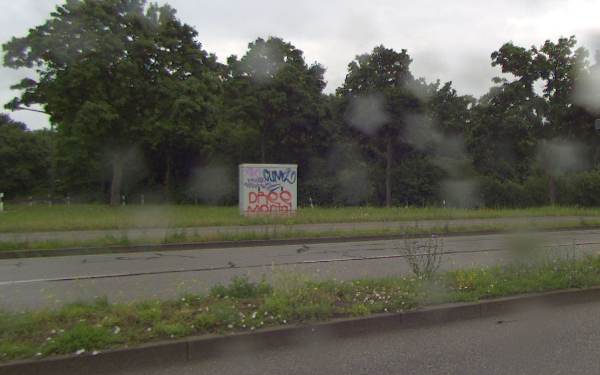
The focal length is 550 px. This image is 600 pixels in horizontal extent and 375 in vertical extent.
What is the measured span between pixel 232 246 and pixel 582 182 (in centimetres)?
3523

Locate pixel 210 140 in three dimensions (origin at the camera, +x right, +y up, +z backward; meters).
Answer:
(-8.26, 4.26, -53.08)

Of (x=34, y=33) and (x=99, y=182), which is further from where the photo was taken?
(x=99, y=182)

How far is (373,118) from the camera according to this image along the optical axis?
3800 cm

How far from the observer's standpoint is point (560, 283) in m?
6.26

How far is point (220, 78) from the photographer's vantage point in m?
44.0

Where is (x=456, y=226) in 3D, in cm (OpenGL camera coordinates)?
(497, -118, -1689)

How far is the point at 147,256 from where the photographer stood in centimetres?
1118

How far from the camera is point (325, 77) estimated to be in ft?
161

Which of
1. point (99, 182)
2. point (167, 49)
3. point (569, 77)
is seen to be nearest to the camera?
point (569, 77)

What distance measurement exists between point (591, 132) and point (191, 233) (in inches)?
1312

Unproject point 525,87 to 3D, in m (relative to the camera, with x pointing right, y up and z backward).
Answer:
(15.80, 6.76, -36.50)

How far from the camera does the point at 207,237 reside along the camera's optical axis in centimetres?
1393

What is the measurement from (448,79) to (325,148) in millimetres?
16562

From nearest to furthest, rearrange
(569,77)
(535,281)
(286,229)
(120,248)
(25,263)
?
(535,281) < (25,263) < (120,248) < (286,229) < (569,77)

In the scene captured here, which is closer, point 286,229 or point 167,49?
point 286,229

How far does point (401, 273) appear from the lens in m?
6.68

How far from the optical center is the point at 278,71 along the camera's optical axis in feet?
143

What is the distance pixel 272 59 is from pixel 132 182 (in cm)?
2299

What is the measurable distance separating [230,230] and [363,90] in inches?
1021

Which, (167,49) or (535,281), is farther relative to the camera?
(167,49)

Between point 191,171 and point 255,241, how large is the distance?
46.4 meters

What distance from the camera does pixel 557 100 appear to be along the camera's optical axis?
111ft
